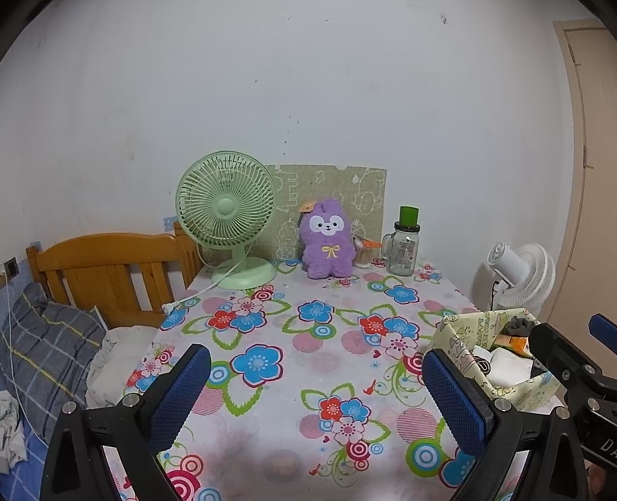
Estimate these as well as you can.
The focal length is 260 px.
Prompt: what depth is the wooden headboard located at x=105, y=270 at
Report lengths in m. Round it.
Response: 0.69 meters

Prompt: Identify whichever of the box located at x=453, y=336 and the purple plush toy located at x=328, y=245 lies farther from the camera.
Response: the purple plush toy

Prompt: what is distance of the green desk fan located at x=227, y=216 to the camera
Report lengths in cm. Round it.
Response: 50 centimeters

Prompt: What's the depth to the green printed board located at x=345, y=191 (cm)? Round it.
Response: 73 centimeters

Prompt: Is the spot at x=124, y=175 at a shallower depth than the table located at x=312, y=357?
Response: no

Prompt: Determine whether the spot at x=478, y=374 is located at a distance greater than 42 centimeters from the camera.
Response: no

